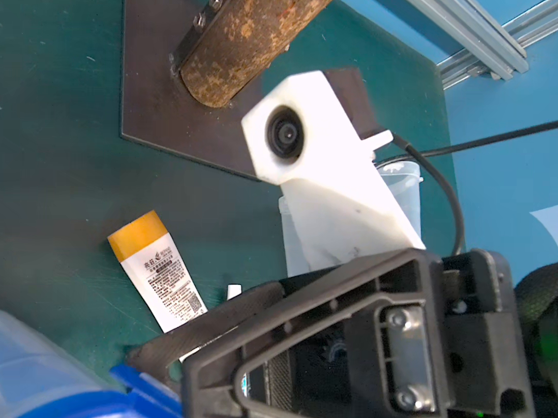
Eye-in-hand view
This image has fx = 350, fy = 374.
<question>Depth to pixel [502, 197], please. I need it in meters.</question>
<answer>About 0.651 meters.</answer>
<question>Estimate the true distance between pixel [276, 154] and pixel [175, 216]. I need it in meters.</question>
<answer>About 0.142 meters.</answer>
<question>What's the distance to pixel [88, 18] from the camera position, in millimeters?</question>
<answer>About 248 millimeters.</answer>
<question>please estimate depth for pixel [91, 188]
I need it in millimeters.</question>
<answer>About 218 millimeters.</answer>
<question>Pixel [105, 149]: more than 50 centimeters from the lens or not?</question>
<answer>No.</answer>
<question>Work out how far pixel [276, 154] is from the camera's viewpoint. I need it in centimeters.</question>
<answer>About 14.5 centimeters.</answer>
